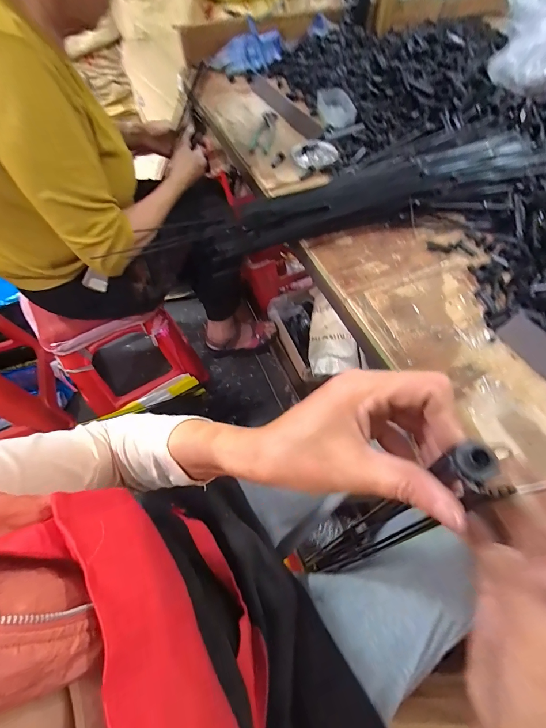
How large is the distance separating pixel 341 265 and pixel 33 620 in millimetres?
517

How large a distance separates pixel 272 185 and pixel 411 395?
59.9 cm

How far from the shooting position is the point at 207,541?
39.5 cm

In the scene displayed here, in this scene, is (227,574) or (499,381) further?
(499,381)

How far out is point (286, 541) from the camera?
0.49m

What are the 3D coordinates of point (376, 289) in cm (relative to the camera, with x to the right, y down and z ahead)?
(15.7, -11.3, 50.3)

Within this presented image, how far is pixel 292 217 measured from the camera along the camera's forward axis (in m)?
0.52

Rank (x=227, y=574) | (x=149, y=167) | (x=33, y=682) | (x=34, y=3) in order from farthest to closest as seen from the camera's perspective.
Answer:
(x=149, y=167)
(x=34, y=3)
(x=227, y=574)
(x=33, y=682)

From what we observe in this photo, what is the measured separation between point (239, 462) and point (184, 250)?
61.1 centimetres

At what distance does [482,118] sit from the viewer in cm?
66.7

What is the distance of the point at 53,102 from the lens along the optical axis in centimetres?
47.1

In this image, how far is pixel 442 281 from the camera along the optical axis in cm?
51.0

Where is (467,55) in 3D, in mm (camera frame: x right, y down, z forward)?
(457, -725, 782)

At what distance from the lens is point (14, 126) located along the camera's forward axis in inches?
19.04

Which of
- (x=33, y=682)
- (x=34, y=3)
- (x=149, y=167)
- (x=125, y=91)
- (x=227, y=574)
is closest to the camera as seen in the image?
(x=33, y=682)

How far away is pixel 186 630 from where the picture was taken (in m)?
0.22

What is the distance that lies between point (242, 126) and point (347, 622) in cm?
92.2

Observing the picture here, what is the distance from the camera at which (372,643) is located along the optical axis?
0.37 meters

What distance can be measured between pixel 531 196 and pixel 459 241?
0.15 metres

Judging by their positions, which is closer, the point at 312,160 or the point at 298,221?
the point at 298,221

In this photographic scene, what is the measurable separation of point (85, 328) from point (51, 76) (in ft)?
1.68

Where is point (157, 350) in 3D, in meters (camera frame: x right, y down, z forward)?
(-0.468, -0.055, 1.351)

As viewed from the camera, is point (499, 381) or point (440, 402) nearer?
point (440, 402)
